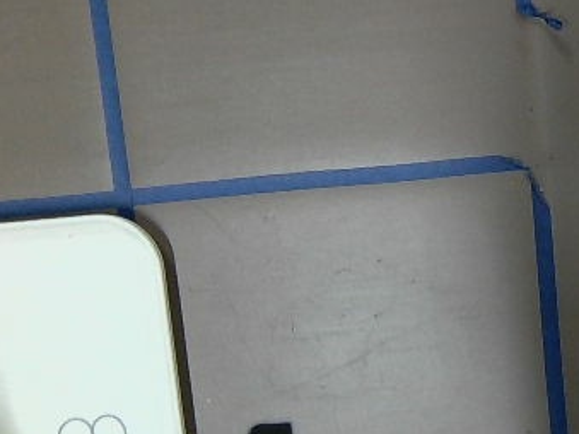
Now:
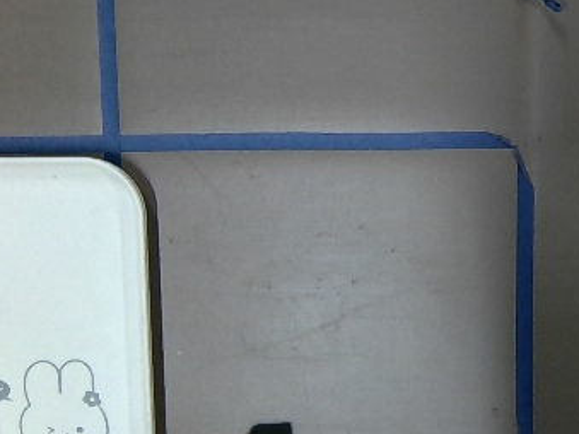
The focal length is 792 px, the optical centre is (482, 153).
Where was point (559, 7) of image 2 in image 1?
[560, 24]
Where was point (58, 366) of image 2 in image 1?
[91, 422]
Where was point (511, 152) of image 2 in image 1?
[524, 174]
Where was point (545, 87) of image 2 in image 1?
[553, 106]
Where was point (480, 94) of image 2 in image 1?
[488, 118]
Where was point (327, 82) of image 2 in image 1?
[332, 119]
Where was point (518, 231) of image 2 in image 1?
[537, 252]
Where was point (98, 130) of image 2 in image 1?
[109, 186]
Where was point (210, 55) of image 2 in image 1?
[214, 101]
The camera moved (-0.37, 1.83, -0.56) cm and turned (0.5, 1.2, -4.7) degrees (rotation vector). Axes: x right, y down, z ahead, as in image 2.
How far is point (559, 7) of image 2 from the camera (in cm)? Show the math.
Match in image 1: (560, 24)
Lens distortion: small
Corrected for the turn = (560, 24) rotated by (-0.5, -1.2, 4.7) degrees = (553, 37)
Shift in y = 37 - 7 = 30 px
Pixels from centre = 37 - 153 = -116 px
Depth = (focal length * move down - pixels from centre * move ahead) / shift = (792 * 1.83 - (-116) * (-0.56)) / 30 = (1449.36 - 64.96) / 30 = 1384.4 / 30 = 46.1 cm
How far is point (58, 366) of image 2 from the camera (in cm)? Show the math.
Match in image 1: (91, 422)
Lens distortion: small
Corrected for the turn = (91, 422) rotated by (-0.5, -1.2, 4.7) degrees = (48, 399)
Shift in y = 399 - 366 = 33 px
Pixels from centre = 399 - 153 = 246 px
Depth = (focal length * move down - pixels from centre * move ahead) / shift = (792 * 1.83 - 246 * (-0.56)) / 33 = (1449.36 - (-137.76)) / 33 = 1587.12 / 33 = 48.1 cm
